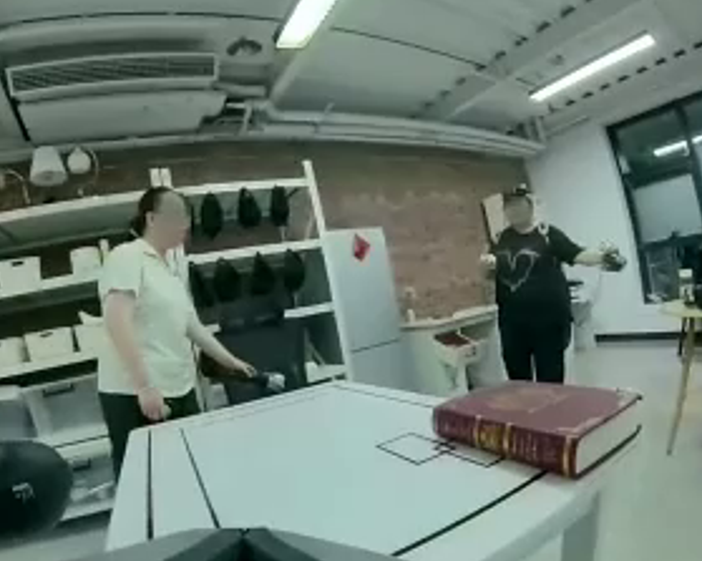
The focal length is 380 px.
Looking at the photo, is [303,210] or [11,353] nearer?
[11,353]

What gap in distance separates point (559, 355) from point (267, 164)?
2628mm

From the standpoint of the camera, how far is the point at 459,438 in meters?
0.47

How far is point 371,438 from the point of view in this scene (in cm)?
55.1

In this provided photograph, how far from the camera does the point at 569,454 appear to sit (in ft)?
1.09

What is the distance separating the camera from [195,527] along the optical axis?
12.58 inches

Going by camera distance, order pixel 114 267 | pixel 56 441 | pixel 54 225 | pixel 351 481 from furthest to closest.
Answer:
pixel 54 225 > pixel 56 441 > pixel 114 267 > pixel 351 481

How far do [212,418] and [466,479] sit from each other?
643 mm

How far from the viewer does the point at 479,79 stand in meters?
3.57

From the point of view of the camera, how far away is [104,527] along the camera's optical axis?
1.52 meters

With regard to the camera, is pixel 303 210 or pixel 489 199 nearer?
pixel 303 210

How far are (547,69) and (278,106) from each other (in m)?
2.67

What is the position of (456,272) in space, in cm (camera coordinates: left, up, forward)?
(-111.5, 9.1, 411.2)

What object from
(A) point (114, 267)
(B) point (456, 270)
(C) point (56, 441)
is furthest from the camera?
(B) point (456, 270)

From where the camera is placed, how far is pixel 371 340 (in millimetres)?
2654

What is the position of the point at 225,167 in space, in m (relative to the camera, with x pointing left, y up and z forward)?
(0.993, 0.956, 2.986)

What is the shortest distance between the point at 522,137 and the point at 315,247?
382.9 cm

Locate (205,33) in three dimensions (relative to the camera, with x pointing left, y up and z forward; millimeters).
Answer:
(869, 1675, 2229)

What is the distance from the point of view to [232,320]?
6.149ft

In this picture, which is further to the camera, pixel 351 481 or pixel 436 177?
pixel 436 177

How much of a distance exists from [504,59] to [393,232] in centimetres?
189.5

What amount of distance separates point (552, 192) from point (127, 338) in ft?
17.30

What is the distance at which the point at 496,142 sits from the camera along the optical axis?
4421 mm
